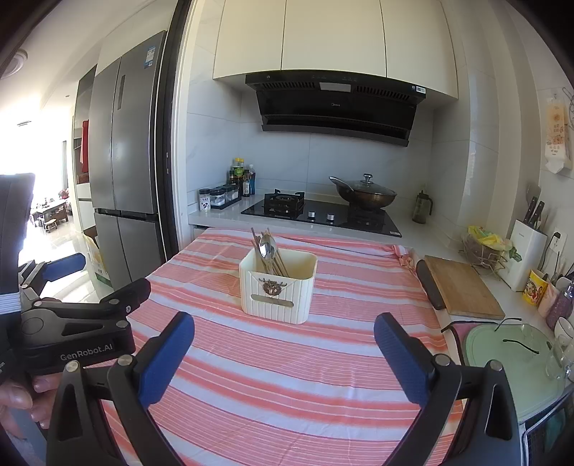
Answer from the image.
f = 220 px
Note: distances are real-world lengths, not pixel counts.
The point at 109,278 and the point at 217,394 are 1877 mm apart.
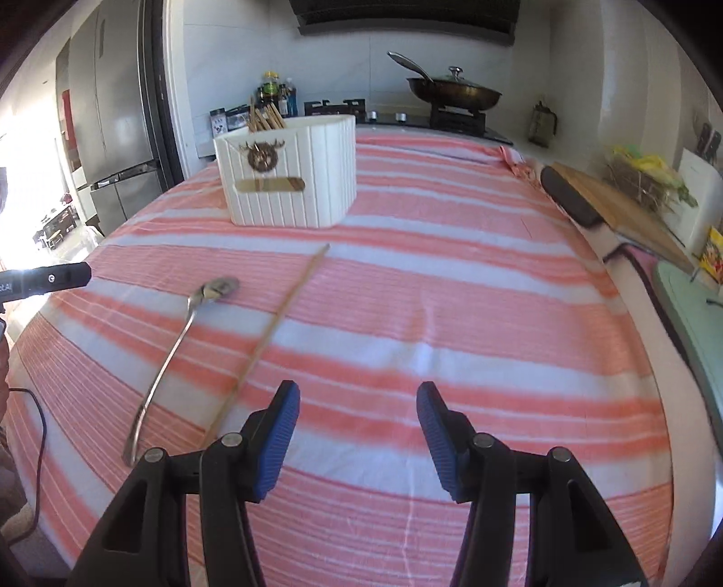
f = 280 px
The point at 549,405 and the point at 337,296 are 188 mm apart.
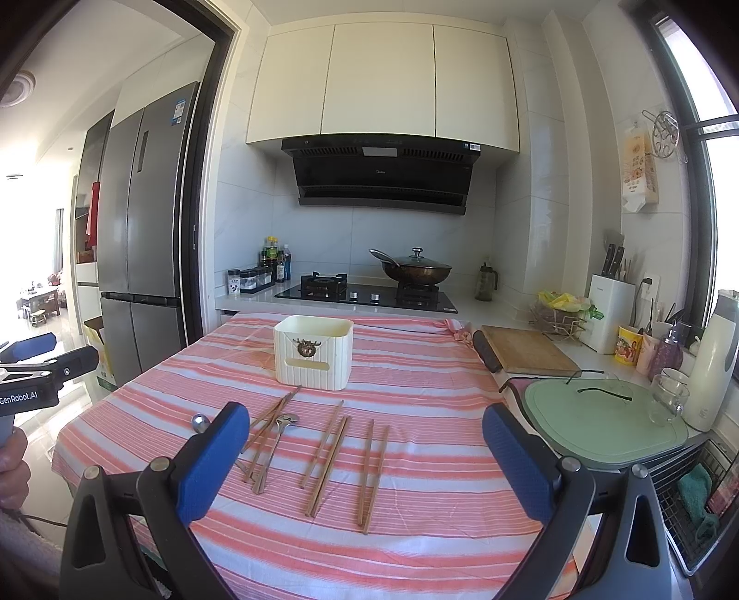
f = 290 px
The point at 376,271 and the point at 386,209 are 348 mm apart.
